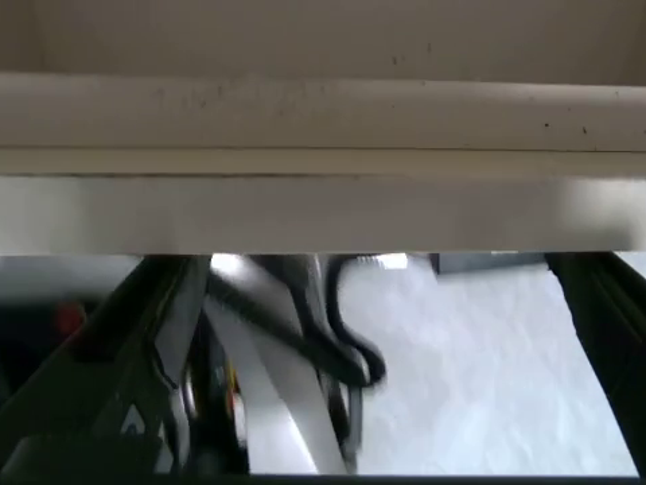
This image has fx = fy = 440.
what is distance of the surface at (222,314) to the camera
463 mm

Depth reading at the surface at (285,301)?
472 mm

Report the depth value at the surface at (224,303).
458 mm

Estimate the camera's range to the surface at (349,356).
522 mm

